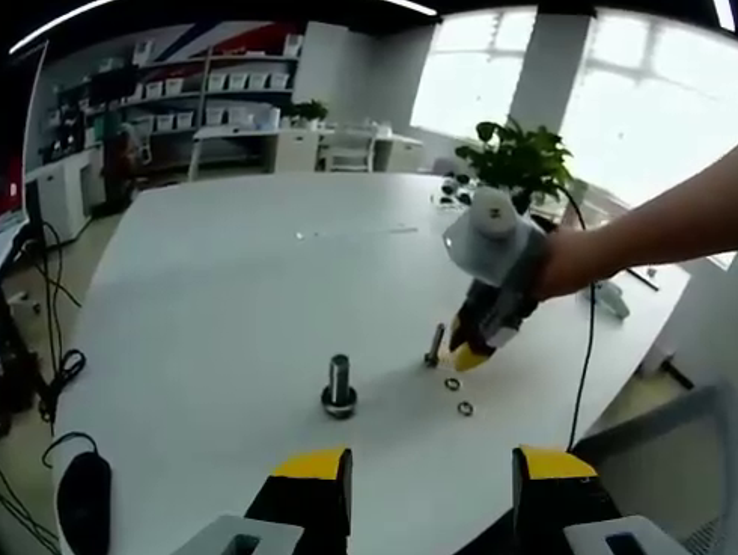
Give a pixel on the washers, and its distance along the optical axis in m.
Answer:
[464,407], 0.319 m

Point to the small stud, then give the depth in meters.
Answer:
[436, 344], 0.370 meters

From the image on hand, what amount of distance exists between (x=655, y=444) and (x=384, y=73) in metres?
5.675

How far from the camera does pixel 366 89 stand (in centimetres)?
504.6

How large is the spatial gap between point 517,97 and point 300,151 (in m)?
2.126

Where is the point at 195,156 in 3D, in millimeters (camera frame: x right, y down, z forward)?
(-1741, -1196, 2628)

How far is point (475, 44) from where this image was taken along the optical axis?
2.994 metres

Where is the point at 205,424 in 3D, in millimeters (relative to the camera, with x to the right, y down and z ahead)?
(-170, 137, 263)

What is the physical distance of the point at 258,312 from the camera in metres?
0.423

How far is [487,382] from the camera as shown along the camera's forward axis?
1.169 feet

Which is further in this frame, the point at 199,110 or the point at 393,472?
the point at 199,110

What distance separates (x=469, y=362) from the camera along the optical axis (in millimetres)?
325

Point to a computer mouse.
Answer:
(83, 504)

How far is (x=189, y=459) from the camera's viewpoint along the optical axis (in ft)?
0.741

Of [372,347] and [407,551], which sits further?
[372,347]

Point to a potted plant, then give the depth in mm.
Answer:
(529,162), 901 mm

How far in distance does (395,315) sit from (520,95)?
300.1 centimetres

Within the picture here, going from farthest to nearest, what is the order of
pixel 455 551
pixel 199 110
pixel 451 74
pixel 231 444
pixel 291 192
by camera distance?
pixel 199 110, pixel 451 74, pixel 291 192, pixel 231 444, pixel 455 551

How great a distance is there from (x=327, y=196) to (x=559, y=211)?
3.076 ft

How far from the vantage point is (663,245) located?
0.186 m

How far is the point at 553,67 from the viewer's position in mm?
2065

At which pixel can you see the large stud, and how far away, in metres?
(338, 386), 0.280 metres
